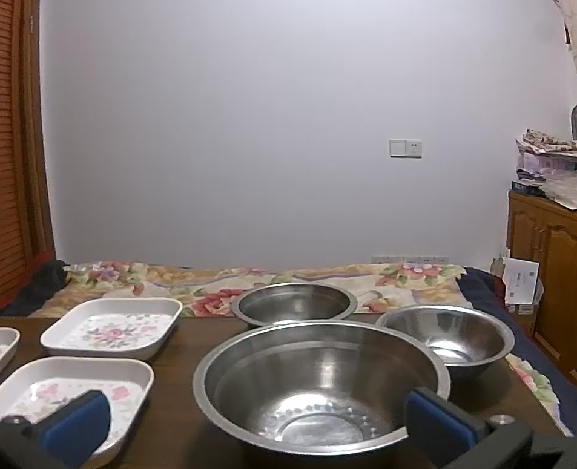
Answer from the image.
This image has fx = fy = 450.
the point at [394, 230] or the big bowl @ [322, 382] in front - The big bowl @ [322, 382]
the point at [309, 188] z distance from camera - 2.19 metres
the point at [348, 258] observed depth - 2.24 metres
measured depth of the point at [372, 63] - 2.06 metres
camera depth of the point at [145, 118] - 2.14 metres
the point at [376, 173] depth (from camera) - 2.16 metres
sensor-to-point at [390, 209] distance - 2.19 metres
